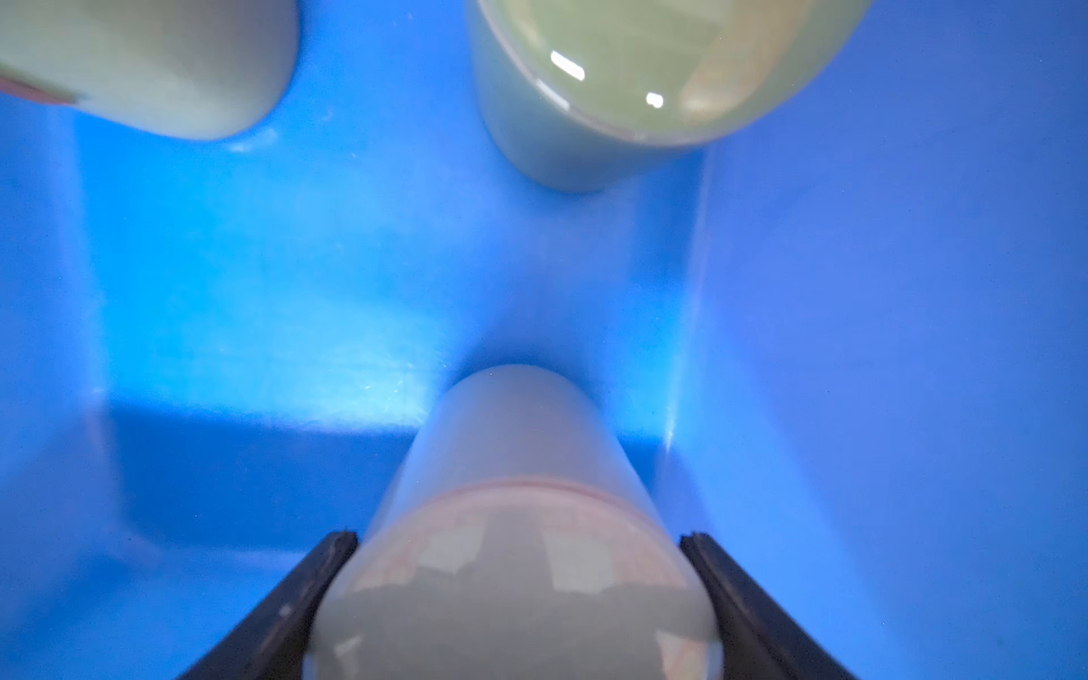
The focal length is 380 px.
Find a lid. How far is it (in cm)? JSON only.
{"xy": [523, 579], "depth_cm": 6.8}
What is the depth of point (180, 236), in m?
0.15
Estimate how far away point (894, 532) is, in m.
0.09
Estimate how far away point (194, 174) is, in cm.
14.3
